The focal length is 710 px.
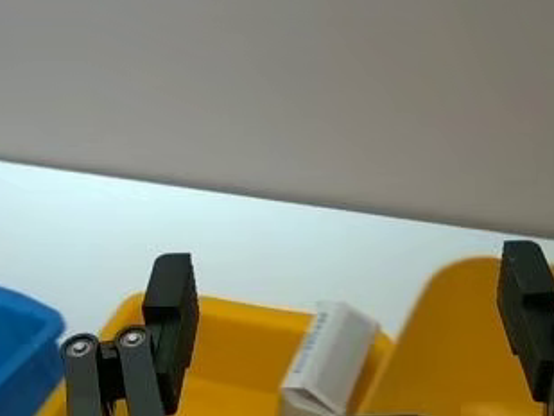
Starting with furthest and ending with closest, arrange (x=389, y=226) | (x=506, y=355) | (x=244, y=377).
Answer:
(x=389, y=226) → (x=244, y=377) → (x=506, y=355)

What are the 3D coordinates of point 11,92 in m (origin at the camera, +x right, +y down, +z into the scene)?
(-0.265, -0.116, 0.719)

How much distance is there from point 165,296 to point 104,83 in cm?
52.3

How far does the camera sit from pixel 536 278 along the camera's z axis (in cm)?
16.3

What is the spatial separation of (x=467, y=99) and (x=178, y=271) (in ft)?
1.239

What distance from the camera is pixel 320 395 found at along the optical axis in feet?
1.085

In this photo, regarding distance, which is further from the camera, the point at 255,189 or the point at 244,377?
the point at 255,189

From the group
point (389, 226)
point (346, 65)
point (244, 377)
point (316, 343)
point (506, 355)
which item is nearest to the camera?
point (316, 343)

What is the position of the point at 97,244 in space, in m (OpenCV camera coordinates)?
(-0.158, 0.032, 0.635)

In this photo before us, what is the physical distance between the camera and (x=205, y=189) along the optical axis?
68.2cm

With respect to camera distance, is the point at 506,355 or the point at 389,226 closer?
the point at 506,355

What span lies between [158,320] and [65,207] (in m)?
0.554

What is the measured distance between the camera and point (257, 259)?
58.1 centimetres

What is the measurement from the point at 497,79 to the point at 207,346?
26.7 cm

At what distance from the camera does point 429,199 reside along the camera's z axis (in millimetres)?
572

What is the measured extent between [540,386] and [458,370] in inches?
10.35

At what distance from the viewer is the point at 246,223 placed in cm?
62.2

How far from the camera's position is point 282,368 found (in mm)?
437

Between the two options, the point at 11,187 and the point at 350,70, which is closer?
the point at 350,70

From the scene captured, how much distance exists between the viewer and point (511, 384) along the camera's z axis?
15.94 inches

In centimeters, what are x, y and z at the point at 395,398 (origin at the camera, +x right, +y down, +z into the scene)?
(5.7, 9.2, 33.6)

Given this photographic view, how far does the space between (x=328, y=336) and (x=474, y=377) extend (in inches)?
4.46

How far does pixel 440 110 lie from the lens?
1.692 ft
